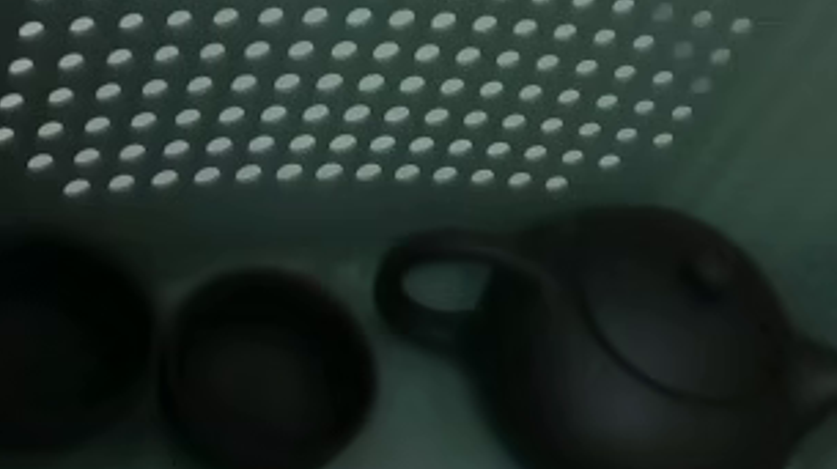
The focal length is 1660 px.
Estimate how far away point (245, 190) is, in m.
0.380
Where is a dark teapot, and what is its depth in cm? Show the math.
Pixel: (643, 371)
Endpoints: (509, 441), (717, 233)
Span in the image = √((717 - 509)² + (441 - 233)²) = 294 px
True span ≈ 6.9 cm
Distance = focal length × true span / span in the image = 1660 × 6.9 / 294 = 39.0 cm
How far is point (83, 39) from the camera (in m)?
0.325
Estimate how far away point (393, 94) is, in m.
0.370
